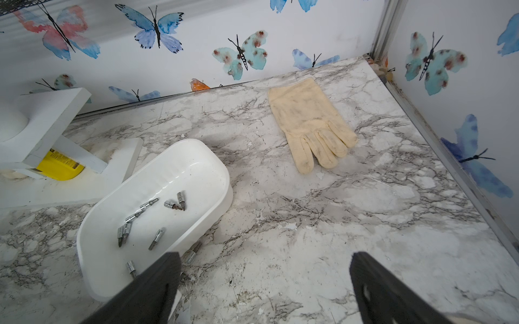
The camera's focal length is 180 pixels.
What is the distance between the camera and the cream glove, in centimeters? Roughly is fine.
40 centimetres.
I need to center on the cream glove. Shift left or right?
Right.
